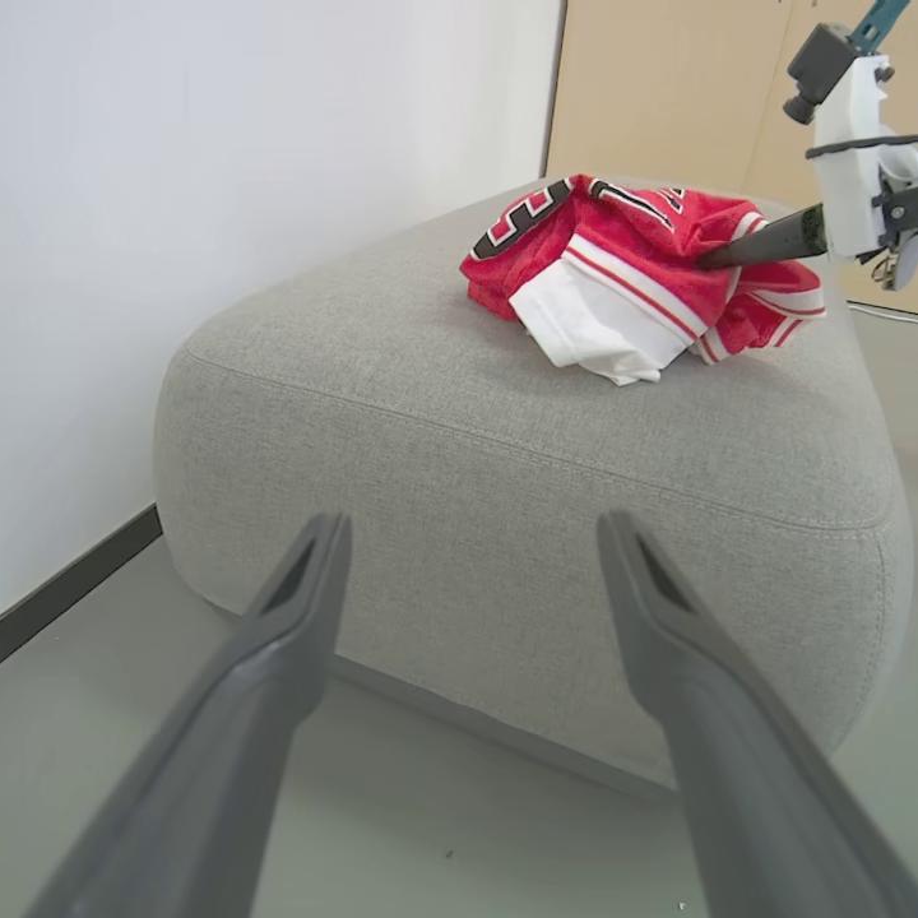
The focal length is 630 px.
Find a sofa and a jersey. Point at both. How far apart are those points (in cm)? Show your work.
Sofa: at (500, 448), depth ≈ 36.7 cm
Jersey: at (615, 269), depth ≈ 37.1 cm
Gap across the image ≈ 12.6 cm
Depth gap = 37.1 − 36.7 = 0.4 cm
Straight-line distance = √(gap across the image² + depth gap²) = √(12.6² + 0.4²) = 12.6 cm
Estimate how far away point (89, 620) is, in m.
0.612
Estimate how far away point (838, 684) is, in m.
0.343
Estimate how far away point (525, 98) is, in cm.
143.8
